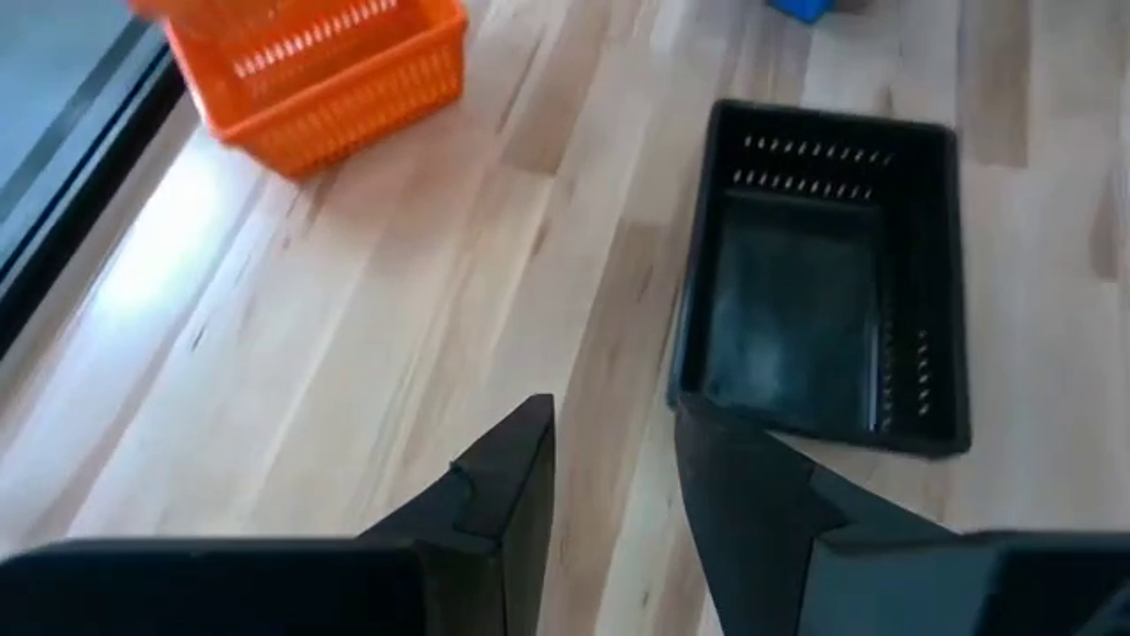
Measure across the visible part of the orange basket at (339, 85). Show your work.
Real size ≈ 15.0 cm
Opposite edges: (193, 89), (461, 89)
Size in the image = 461 − 193 = 268 px
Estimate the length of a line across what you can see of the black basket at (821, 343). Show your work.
Real size ≈ 11.4 cm
Opposite edges: (688, 258), (961, 294)
Size in the image = √((961 − 688)² + (294 − 258)²) = 275 px
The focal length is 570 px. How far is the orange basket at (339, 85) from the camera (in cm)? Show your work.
Distance = focal length × real size ÷ size in the image = 570 × 15.0 ÷ 268 = 31.9 cm
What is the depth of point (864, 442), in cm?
22.3
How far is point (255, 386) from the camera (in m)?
0.31
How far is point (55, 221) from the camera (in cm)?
34.4
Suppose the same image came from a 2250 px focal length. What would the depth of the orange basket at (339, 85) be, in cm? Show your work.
Distance = focal length × real size ÷ size in the image = 2250 × 15.0 ÷ 268 = 125.9 cm
